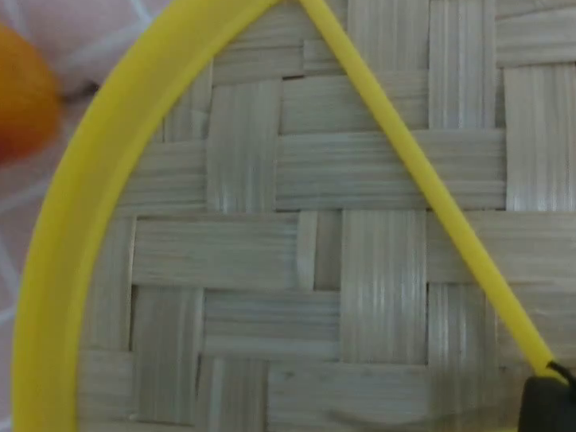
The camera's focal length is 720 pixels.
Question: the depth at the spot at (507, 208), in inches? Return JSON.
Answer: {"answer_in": 5.7}

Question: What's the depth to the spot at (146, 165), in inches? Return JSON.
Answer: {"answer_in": 6.5}

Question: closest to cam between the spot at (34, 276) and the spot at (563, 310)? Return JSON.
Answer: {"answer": "spot at (563, 310)"}

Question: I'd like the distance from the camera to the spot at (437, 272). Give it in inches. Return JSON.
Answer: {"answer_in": 5.7}

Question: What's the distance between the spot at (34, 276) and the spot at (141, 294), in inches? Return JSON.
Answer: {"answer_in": 1.0}

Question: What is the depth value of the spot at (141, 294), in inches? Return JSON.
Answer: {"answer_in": 6.3}

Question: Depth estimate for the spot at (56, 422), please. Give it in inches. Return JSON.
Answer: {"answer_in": 6.3}

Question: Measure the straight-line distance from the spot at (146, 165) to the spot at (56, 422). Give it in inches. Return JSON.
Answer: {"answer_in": 2.4}

